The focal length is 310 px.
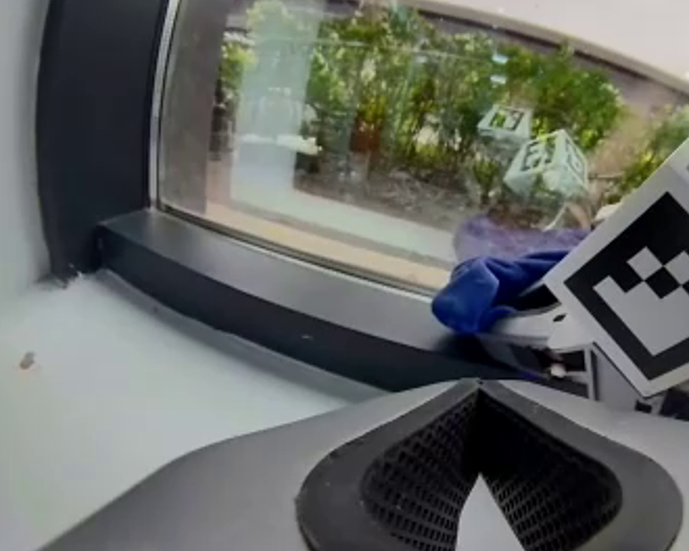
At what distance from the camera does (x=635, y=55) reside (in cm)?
16.7

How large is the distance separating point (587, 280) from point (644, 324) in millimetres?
25

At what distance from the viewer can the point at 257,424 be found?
230 millimetres

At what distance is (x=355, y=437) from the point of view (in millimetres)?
79

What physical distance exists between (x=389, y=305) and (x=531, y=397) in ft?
0.621

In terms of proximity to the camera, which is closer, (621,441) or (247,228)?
(621,441)

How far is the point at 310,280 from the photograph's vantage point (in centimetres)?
29.8

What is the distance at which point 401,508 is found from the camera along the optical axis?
0.242ft

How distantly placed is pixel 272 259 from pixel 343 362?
0.406 feet

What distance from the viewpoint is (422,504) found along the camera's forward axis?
0.080m

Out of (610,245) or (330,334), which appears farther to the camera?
(330,334)

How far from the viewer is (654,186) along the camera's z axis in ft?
0.185

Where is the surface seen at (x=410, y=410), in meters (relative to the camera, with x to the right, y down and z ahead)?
(0.017, 0.040, 0.091)

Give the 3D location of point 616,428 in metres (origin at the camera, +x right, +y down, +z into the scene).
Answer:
(0.064, 0.044, 0.057)

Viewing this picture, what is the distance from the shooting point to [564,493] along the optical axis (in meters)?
0.057

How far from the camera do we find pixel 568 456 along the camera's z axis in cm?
5.6

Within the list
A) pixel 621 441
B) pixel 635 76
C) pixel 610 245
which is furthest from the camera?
pixel 635 76

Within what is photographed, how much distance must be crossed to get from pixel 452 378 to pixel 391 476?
175 mm

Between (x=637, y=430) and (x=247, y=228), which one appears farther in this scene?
(x=247, y=228)

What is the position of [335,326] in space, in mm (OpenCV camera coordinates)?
(-8, 39, 250)

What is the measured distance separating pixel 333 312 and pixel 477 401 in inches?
6.79

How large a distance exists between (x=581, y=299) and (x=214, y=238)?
340 millimetres

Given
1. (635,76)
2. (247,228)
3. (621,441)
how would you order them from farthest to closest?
(247,228) > (635,76) > (621,441)
